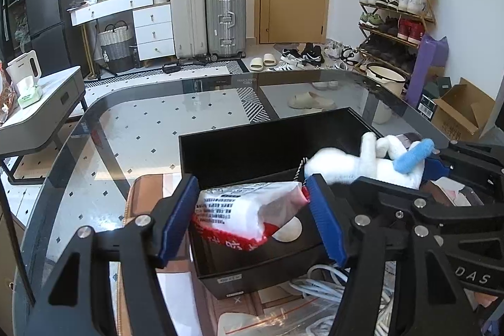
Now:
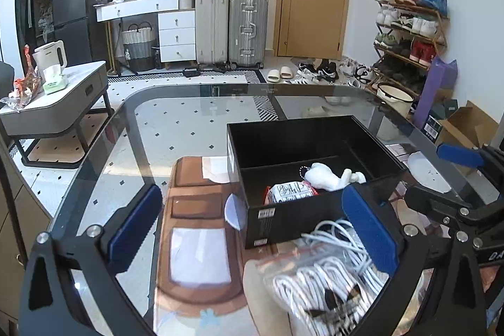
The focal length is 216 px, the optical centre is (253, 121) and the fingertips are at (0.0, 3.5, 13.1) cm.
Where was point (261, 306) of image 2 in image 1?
out of view
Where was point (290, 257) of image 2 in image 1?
[273, 323]
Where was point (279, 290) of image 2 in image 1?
out of view
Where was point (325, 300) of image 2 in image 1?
out of view
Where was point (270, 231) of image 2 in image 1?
[243, 285]
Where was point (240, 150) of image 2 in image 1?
[199, 168]
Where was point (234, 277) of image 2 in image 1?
[207, 334]
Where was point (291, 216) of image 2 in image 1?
[271, 269]
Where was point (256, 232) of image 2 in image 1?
[223, 290]
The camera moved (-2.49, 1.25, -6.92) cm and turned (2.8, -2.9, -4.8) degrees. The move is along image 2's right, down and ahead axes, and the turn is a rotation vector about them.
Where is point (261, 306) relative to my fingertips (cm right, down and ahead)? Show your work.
In image 1: out of view, so can't triangulate
Estimated depth ≈ 13.4 cm
Right of the camera ≈ 0.7 cm
Down from the camera ≈ 15.8 cm
From the fingertips = (right, down, depth) - fingertips = (0.7, 15.8, 13.4) - (0.0, 3.5, 13.1) = (0.7, 12.3, 0.3) cm
Between the fingers? no
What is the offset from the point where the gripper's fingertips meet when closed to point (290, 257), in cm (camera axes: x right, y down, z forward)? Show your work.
In image 1: (273, 323)
Lens distortion: too large to triangulate
Estimated depth ≈ 14.7 cm
Right of the camera ≈ 3.0 cm
Down from the camera ≈ 11.0 cm
From the fingertips = (right, down, depth) - fingertips = (3.0, 11.0, 14.7) - (0.0, 3.5, 13.1) = (3.0, 7.5, 1.6) cm
Between the fingers? no
